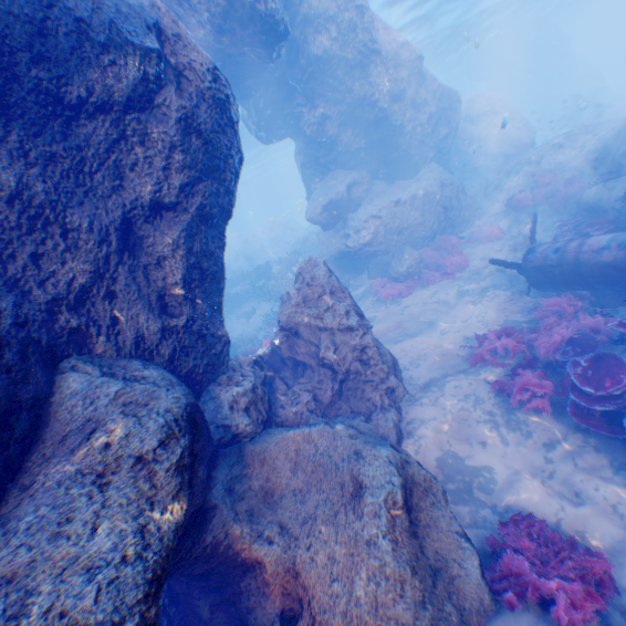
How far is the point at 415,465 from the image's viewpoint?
17.9 feet

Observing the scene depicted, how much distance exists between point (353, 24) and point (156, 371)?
51.0 ft

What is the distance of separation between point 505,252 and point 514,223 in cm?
258

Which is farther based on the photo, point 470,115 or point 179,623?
point 470,115

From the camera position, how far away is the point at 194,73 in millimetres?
5574

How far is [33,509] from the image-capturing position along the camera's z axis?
9.90ft

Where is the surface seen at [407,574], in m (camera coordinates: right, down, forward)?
(1.12, 3.07, 4.18)

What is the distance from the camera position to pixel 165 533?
3.02 m

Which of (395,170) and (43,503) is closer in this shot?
(43,503)

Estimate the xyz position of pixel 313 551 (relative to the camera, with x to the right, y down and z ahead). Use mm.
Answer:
(15, 3032, 4560)

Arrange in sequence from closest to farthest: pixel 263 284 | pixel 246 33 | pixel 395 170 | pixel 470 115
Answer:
pixel 246 33
pixel 395 170
pixel 263 284
pixel 470 115

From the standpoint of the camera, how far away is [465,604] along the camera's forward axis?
458 cm

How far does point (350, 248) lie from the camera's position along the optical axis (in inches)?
637

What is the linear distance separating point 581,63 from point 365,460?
54.8 meters

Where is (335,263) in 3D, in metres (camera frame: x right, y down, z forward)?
(1.19, -2.53, 18.07)

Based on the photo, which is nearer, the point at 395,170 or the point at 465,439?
the point at 465,439

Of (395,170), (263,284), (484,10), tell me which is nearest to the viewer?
(395,170)

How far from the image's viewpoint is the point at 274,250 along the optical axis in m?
33.5

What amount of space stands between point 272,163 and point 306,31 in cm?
4912

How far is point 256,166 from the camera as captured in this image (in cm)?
5542

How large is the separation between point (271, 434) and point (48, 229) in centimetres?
445

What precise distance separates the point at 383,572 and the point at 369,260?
46.2 ft

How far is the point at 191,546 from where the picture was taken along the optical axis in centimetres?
426
